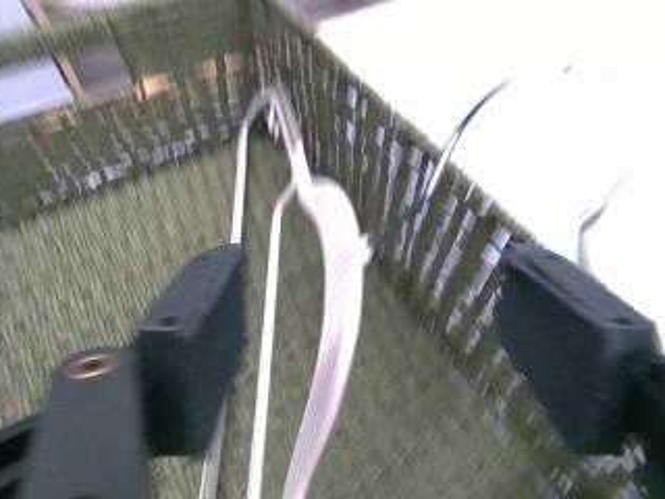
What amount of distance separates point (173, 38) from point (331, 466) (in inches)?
10.38

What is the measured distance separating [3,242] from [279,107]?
0.204 metres

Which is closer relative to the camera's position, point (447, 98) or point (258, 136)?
point (258, 136)

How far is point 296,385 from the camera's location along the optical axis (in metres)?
0.239

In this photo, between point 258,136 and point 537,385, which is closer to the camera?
point 537,385

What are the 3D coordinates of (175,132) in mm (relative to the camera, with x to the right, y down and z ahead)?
(-113, -85, 321)

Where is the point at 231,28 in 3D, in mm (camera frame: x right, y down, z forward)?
(-66, -146, 293)

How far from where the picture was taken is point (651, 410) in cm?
6.4

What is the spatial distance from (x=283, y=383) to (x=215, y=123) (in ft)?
0.658

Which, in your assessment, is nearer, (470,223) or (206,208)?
(470,223)

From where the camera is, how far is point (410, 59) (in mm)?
440

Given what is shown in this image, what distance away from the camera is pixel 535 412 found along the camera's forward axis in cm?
19.7

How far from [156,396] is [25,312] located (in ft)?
0.808

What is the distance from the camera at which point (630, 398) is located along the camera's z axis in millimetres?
69

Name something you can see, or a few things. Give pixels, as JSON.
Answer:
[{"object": "basket hanger", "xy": [327, 312]}]

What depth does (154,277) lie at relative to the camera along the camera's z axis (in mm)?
278

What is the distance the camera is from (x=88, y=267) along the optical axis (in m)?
0.282

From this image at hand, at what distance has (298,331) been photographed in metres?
0.258
